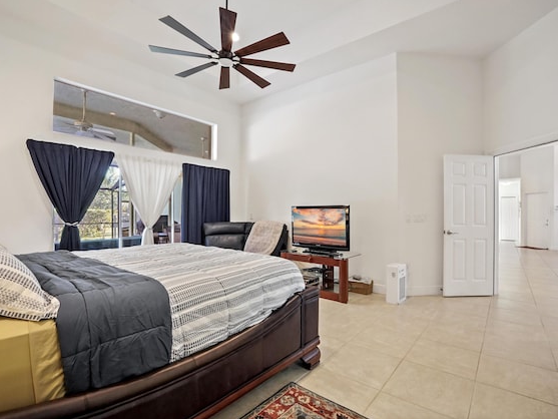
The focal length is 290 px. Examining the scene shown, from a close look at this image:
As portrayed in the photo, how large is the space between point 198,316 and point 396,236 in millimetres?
3369

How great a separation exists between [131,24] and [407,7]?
11.5 feet

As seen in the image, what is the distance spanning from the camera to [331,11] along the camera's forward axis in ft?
12.8

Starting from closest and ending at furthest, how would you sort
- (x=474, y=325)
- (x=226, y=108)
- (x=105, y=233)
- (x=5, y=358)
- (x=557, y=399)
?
(x=5, y=358), (x=557, y=399), (x=474, y=325), (x=105, y=233), (x=226, y=108)

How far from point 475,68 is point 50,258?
5.69 metres

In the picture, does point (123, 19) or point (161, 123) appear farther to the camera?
point (161, 123)

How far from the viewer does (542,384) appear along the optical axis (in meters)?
1.98

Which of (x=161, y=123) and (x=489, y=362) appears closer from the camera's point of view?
(x=489, y=362)

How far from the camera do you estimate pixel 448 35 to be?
3.70m

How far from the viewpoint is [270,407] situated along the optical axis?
1.80 m

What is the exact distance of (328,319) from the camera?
328 centimetres

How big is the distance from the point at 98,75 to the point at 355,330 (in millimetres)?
4790

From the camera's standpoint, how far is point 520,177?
9283mm

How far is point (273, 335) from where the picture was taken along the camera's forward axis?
196 cm

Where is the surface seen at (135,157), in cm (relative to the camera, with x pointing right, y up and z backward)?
(-227, 82, -462)

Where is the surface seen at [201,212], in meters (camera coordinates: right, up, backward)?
(-1.45, -0.05, -5.44)

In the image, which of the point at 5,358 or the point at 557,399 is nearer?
the point at 5,358

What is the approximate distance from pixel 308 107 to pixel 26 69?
3.96 m

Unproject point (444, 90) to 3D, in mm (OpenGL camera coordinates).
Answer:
(2452, 1758, -4188)

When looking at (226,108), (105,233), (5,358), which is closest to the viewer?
(5,358)

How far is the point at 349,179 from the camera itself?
465cm

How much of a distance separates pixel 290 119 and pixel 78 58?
130 inches

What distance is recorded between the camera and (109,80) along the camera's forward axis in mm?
4290
